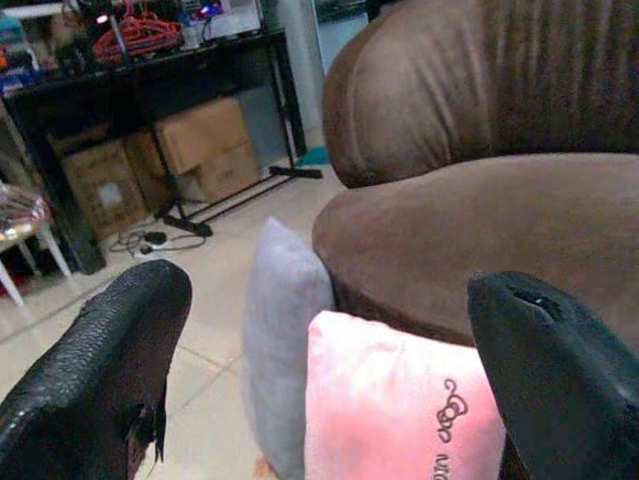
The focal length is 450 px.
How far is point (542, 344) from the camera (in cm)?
7.3
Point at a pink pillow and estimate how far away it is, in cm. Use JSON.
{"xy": [405, 429], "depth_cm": 46.4}
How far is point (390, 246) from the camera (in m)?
0.602
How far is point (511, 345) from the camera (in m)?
0.083
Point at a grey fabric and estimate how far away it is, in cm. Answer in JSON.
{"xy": [290, 291], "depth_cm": 61.3}
